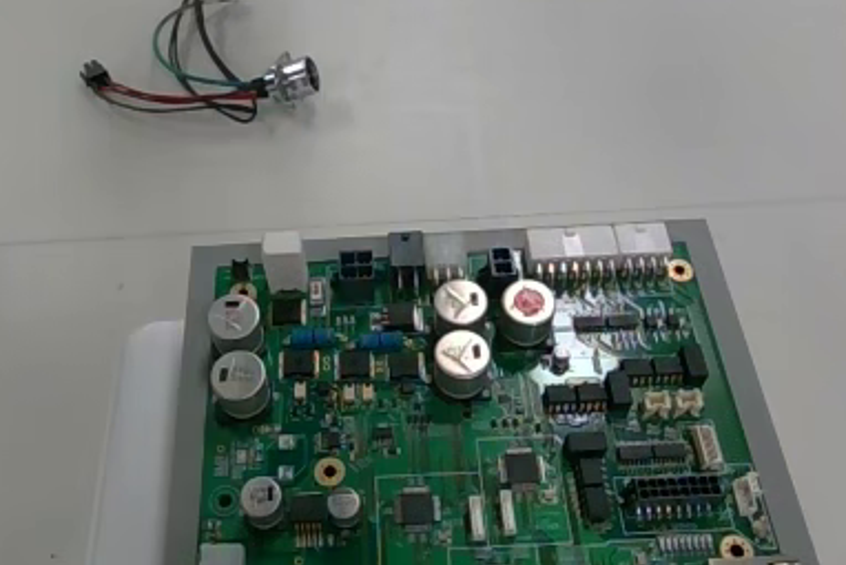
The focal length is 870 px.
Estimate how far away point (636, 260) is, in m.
0.310
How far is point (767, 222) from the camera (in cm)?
49.6
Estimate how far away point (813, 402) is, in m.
0.427
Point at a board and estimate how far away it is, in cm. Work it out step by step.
Location: (543, 508)
Edges: (204, 458), (744, 440)
Size in the image = √((744 - 204)² + (458 - 440)²) = 540 px
Actual size ≈ 17.2 cm
Depth = focal length × actual size / size in the image = 870 × 17.2 / 540 = 27.7 cm
